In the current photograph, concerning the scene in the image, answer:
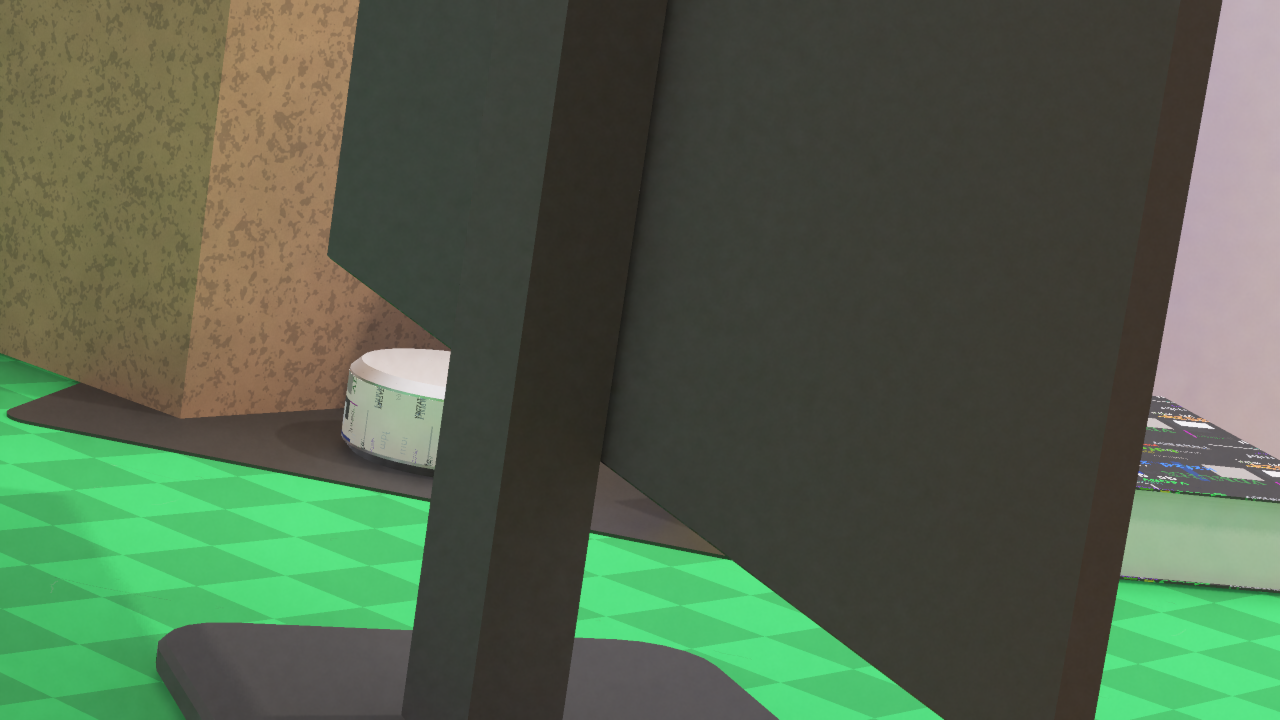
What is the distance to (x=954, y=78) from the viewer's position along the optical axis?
573 millimetres

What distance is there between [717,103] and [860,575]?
0.457ft

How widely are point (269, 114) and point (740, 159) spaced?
0.516m

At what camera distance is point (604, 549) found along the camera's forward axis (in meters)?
1.052

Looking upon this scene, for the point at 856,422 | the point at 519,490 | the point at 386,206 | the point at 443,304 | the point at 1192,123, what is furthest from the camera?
the point at 386,206

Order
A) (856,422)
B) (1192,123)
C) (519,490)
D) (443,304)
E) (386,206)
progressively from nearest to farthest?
(1192,123), (856,422), (519,490), (443,304), (386,206)

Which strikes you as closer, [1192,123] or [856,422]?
[1192,123]

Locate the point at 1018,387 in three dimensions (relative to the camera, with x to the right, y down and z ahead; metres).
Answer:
(0.069, 0.005, 0.540)

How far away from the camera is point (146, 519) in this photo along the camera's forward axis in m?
1.000

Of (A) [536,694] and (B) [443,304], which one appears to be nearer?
(A) [536,694]

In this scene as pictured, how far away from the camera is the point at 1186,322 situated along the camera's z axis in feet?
13.087

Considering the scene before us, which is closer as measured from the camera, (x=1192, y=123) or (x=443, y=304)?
(x=1192, y=123)

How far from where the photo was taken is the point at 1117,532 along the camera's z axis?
515mm

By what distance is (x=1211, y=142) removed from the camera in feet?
12.943

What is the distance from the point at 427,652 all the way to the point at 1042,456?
28.3cm

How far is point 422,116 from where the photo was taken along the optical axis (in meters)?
0.911

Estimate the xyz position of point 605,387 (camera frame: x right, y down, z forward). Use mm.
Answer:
(-9, 7, 733)

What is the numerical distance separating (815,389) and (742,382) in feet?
0.130

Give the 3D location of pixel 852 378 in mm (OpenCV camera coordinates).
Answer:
(43, 4, 606)

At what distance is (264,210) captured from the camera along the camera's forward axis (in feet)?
3.824

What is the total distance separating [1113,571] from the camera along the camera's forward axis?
51.6 centimetres

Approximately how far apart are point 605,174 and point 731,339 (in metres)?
0.073

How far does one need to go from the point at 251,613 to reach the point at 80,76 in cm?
35.9
